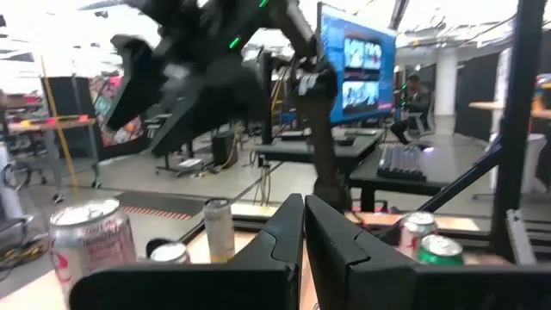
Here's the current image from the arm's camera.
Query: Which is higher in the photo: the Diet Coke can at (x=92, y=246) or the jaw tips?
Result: The jaw tips are higher in the photo.
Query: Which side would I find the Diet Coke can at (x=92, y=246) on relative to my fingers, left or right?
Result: Left for the Diet Coke can at (x=92, y=246).
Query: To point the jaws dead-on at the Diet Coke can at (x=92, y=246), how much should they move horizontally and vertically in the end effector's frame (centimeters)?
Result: Move the gripper 17.5 cm left and 10.3 cm down.
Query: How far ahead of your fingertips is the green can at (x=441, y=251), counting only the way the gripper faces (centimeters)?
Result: 24.9 cm in the pointing direction.
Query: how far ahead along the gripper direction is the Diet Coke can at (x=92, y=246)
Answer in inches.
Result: 4.2 in forward.
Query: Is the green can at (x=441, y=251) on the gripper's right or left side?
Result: Pretty sure it's right.
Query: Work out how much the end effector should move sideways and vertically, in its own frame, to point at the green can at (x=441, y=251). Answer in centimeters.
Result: In the tool frame, pointing the fingers straight at the green can at (x=441, y=251) calls for a shift of 23.6 cm right and 22.0 cm down.
